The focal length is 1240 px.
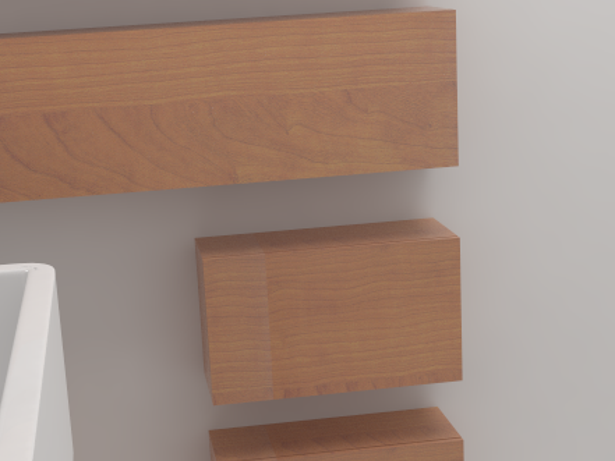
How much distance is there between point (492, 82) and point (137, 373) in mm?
790

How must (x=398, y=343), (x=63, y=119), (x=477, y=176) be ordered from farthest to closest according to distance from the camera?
(x=477, y=176) > (x=398, y=343) > (x=63, y=119)

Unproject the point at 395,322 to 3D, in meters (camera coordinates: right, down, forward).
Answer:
(0.14, 0.15, 2.02)

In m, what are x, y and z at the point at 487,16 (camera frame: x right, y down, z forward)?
(0.30, -0.36, 2.10)

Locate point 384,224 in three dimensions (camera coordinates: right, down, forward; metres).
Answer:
(0.13, -0.01, 2.12)

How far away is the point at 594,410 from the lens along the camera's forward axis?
2293 mm

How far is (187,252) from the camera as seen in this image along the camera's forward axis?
2103 mm

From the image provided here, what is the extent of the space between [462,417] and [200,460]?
1.58 ft

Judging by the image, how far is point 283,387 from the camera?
2008 millimetres

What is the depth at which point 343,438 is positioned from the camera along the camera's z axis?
2.11 metres

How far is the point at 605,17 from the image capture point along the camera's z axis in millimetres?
2140

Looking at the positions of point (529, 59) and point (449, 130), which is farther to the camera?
point (529, 59)

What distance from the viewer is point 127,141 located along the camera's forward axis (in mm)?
1883

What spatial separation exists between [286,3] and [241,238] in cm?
40

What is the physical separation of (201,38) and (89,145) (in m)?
0.23

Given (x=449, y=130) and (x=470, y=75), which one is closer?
(x=449, y=130)

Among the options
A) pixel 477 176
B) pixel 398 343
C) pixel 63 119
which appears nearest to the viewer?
pixel 63 119

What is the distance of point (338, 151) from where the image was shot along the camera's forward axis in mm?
1941

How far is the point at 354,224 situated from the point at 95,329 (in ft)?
1.58

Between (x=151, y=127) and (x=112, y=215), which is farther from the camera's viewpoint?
(x=112, y=215)

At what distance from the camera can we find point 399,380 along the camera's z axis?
80.3 inches

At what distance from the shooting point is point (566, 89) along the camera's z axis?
216 centimetres

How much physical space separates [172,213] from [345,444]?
1.60ft
